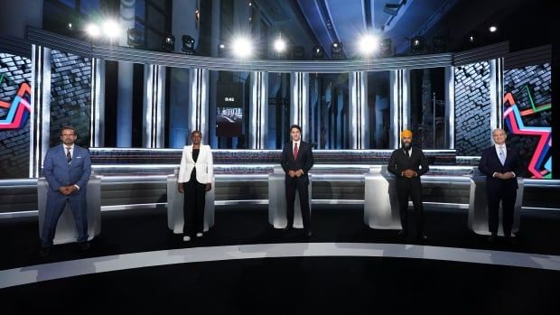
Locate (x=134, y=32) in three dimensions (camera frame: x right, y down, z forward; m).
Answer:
(-3.48, -3.00, 7.50)

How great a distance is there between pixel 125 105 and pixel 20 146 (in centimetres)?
251

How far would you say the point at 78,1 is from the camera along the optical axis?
726 centimetres

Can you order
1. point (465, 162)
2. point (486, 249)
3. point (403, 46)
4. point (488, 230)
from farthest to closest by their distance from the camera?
point (403, 46)
point (465, 162)
point (488, 230)
point (486, 249)

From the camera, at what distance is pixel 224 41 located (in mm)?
10812

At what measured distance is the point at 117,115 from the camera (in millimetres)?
7840

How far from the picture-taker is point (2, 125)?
5.67m

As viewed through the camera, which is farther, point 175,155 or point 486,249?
point 175,155

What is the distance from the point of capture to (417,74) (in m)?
7.92

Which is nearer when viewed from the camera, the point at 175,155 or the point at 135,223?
the point at 135,223

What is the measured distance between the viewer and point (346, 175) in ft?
21.5

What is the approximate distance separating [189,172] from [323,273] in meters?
1.85

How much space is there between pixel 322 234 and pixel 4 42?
654 centimetres

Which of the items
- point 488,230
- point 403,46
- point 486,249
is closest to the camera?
point 486,249

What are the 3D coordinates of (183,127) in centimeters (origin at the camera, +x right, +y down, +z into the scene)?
(-263, -81, 859)

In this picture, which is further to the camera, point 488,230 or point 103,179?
point 103,179

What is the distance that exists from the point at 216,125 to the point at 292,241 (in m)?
5.79

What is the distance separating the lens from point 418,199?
3504mm

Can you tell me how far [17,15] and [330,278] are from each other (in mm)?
7376

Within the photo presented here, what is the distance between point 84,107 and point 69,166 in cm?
461

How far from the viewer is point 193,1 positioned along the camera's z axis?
980cm

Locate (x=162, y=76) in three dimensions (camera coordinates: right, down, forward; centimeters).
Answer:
(-294, -203, 786)

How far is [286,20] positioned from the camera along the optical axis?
12766 mm
